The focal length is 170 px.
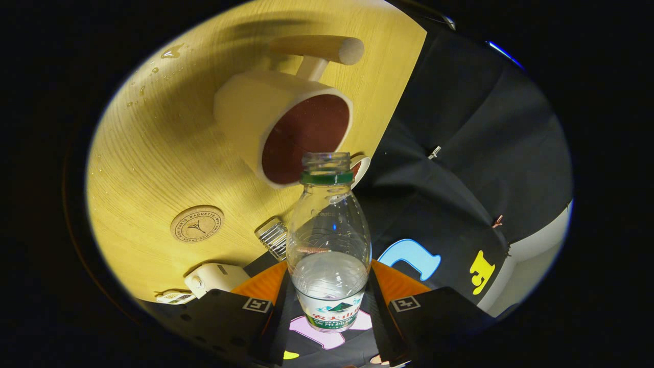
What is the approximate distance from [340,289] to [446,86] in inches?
41.53

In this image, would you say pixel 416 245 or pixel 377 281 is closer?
pixel 377 281

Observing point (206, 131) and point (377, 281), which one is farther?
point (206, 131)

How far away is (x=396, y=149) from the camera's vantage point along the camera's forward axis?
35.70 inches

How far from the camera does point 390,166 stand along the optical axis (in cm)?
86.6

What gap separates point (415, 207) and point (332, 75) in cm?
75.8

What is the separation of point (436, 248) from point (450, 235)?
0.460 ft

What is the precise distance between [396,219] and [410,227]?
0.274 feet

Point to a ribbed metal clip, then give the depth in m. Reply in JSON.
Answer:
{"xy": [274, 237], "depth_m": 0.352}

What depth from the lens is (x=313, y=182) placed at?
0.091 meters

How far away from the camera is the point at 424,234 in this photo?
2.250 feet

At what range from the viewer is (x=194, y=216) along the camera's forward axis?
16.8 cm

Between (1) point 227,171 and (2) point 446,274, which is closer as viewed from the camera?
(1) point 227,171

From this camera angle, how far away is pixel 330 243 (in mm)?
92

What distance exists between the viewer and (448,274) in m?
0.591

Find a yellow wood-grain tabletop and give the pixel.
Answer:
(153,153)

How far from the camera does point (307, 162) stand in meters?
0.093

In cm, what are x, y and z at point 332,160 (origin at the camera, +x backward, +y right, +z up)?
(-9.0, 0.1, 1.9)

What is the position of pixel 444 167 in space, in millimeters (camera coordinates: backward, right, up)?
(-856, 693, 161)
